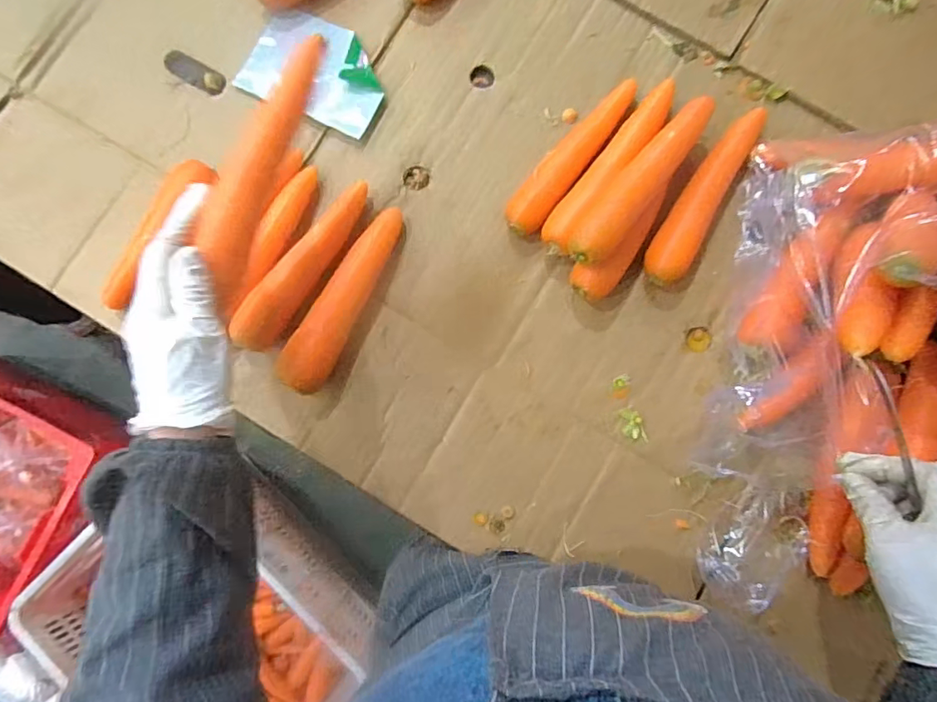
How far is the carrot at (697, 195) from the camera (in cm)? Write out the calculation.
Edge pixels: (752, 109), (657, 284)
Actual size: about 17.7 cm
Size in the image = sqrt((752 - 657)^2 + (284 - 109)^2) = 199 px
Focal length: about 500 px
Distance = focal length * actual size / size in the image = 500 * 17.7 / 199 = 44.5 cm
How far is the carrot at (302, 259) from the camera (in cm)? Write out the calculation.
Edge pixels: (361, 181), (241, 346)
Actual size: about 18.1 cm
Size in the image = sqrt((361 - 241)^2 + (346 - 181)^2) = 204 px
Distance = focal length * actual size / size in the image = 500 * 18.1 / 204 = 44.4 cm
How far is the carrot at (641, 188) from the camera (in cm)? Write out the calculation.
Edge pixels: (709, 97), (579, 260)
Actual size: about 17.2 cm
Size in the image = sqrt((709 - 579)^2 + (260 - 97)^2) = 208 px
Distance = focal length * actual size / size in the image = 500 * 17.2 / 208 = 41.3 cm
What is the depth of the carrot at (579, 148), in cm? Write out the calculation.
Edge pixels: (629, 78), (511, 229)
Actual size: about 17.5 cm
Size in the image = sqrt((629 - 511)^2 + (229 - 78)^2) = 192 px
Distance = focal length * actual size / size in the image = 500 * 17.5 / 192 = 45.6 cm
